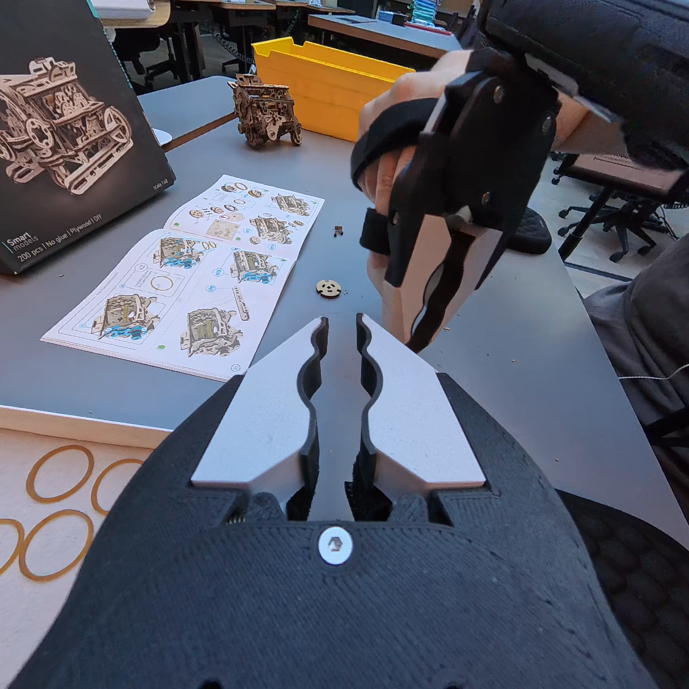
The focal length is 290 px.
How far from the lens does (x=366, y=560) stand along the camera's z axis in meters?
0.048

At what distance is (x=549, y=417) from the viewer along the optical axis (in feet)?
0.762

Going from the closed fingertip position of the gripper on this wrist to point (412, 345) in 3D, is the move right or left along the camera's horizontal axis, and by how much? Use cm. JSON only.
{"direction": "right", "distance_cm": 5.1}

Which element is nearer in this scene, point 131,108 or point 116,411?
point 116,411

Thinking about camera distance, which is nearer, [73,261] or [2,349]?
[2,349]

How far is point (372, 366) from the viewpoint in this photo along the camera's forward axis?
3.93 inches

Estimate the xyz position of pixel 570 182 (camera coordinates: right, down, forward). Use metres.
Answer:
(2.389, -1.711, 3.052)

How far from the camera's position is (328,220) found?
36.9cm

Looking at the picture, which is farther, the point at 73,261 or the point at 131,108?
the point at 131,108

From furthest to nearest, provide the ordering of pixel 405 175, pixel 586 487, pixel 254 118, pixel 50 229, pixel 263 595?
1. pixel 254 118
2. pixel 50 229
3. pixel 586 487
4. pixel 405 175
5. pixel 263 595

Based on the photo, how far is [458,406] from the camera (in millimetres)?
83

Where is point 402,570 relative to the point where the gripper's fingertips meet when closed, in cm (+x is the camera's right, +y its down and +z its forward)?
(1.0, 5.1, -10.6)

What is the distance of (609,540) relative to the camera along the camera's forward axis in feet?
0.529

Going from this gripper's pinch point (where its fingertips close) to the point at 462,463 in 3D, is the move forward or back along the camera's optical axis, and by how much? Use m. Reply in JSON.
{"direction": "back", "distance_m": 0.085}

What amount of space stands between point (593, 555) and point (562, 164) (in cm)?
86.2

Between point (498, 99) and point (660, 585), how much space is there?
254mm

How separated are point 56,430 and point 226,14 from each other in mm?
3605

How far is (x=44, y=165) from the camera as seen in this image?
227 mm

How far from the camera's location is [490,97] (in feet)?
0.401

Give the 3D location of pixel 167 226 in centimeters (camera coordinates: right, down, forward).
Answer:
(-18.5, -12.3, 30.1)

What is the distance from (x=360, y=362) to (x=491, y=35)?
19.2 centimetres

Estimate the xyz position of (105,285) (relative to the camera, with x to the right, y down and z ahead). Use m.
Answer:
(-0.197, -0.049, 0.239)

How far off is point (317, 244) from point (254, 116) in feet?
0.901

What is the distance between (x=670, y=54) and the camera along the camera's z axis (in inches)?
3.16

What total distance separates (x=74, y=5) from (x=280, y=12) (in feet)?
14.999

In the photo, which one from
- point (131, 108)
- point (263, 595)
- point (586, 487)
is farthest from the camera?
point (131, 108)

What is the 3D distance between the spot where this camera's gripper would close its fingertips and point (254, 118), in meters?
0.455
